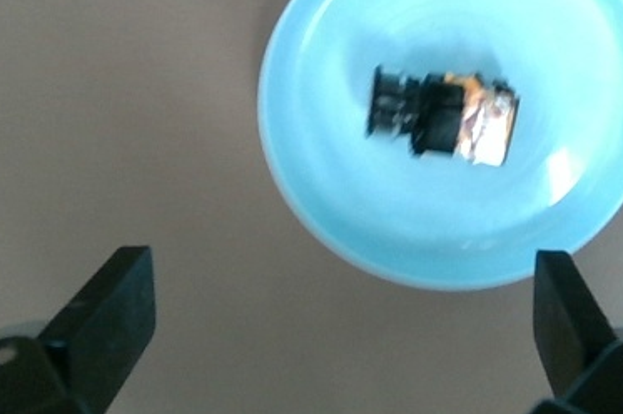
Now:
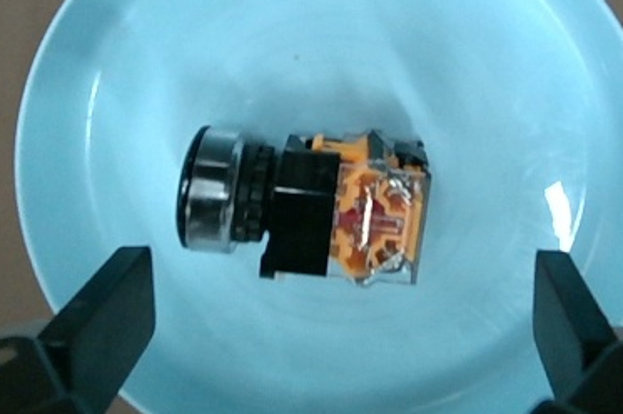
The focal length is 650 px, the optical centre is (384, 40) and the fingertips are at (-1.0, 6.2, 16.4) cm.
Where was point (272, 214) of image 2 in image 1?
[424, 118]
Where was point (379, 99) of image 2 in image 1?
[482, 53]
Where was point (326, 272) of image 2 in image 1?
[453, 153]
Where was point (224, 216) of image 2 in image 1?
[396, 119]
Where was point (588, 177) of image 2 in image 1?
[610, 106]
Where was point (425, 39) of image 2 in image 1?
[515, 18]
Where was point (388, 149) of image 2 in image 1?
[488, 83]
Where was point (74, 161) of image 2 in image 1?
[289, 83]
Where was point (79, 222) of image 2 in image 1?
[290, 122]
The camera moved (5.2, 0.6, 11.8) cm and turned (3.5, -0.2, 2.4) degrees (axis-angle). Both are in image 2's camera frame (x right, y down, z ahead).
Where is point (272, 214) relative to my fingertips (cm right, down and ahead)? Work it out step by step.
Match in image 1: (424, 118)
Lens distortion: small
Corrected for the turn = (424, 118) rotated by (-3.5, 0.2, -2.4) degrees = (431, 157)
Disparity in x = 431 - 272 = 159 px
Pixels from centre = 431 - 384 = 47 px
Depth = (focal length * move right - pixels from centre * move ahead) / disparity = (650 * 5.2 - 47 * 11.8) / 159 = (3380 - 554.6) / 159 = 2825.4 / 159 = 17.8 cm
Right of the camera = (x - centre x) * depth / focal length = (272 - 384) * 17.8 / 650 = -3.1 cm
Down from the camera = (y - centre y) * depth / focal length = (214 - 40) * 17.8 / 650 = 4.8 cm
From the fingertips = (right, down, depth) - fingertips = (-3.1, 4.8, 17.8) - (-1.0, 6.2, 16.4) = (-2.1, -1.4, 1.4) cm
Between the fingers? maybe
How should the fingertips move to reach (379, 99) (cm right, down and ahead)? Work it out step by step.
Match in image 1: (482, 53)
Lens distortion: small
Corrected for the turn = (482, 53) rotated by (-3.5, 0.2, -2.4) degrees = (486, 89)
Disparity in x = 486 - 379 = 107 px
Pixels from centre = 486 - 384 = 102 px
Depth = (focal length * move right - pixels from centre * move ahead) / disparity = (650 * 5.2 - 102 * 11.8) / 107 = (3380 - 1203.6) / 107 = 2176.4 / 107 = 20.3 cm
Right of the camera = (x - centre x) * depth / focal length = (379 - 384) * 20.3 / 650 = -0.2 cm
Down from the camera = (y - centre y) * depth / focal length = (99 - 40) * 20.3 / 650 = 1.8 cm
From the fingertips = (right, down, depth) - fingertips = (-0.2, 1.8, 20.3) - (-1.0, 6.2, 16.4) = (0.8, -4.4, 3.9) cm
Between the fingers? no
